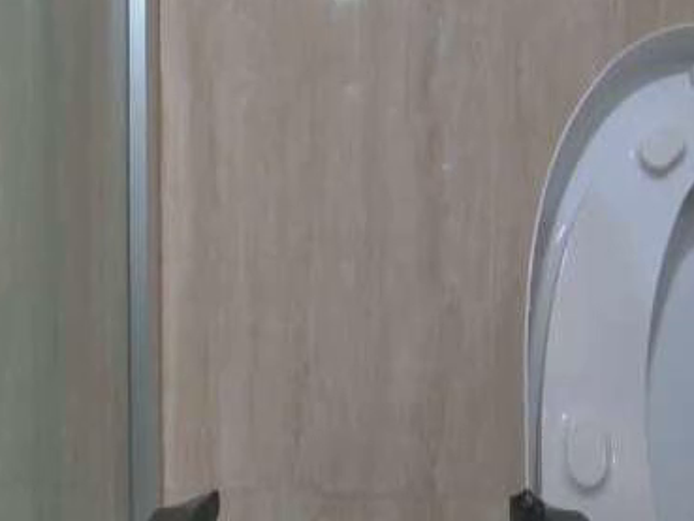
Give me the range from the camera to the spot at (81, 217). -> 0.631 m
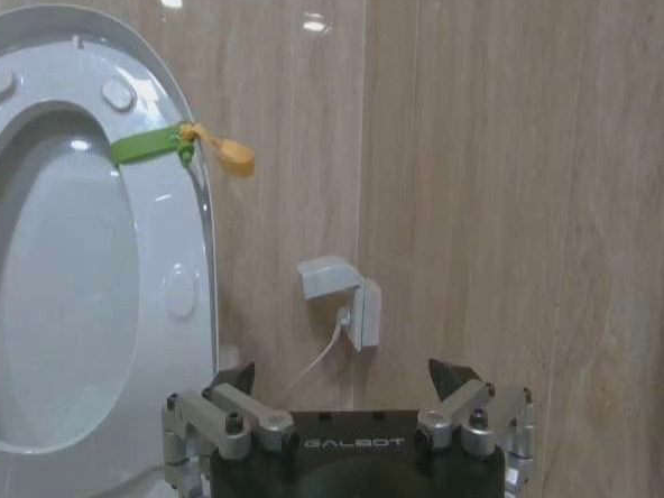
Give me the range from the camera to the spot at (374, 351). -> 0.762 m
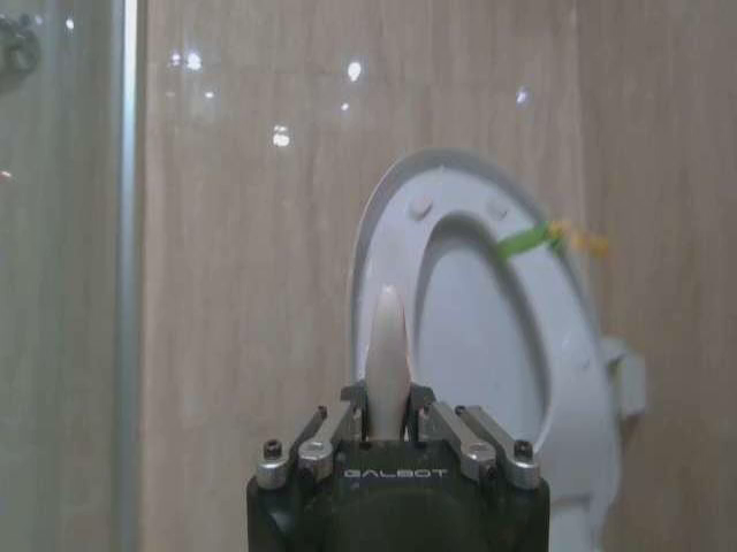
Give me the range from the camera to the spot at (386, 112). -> 0.897 m
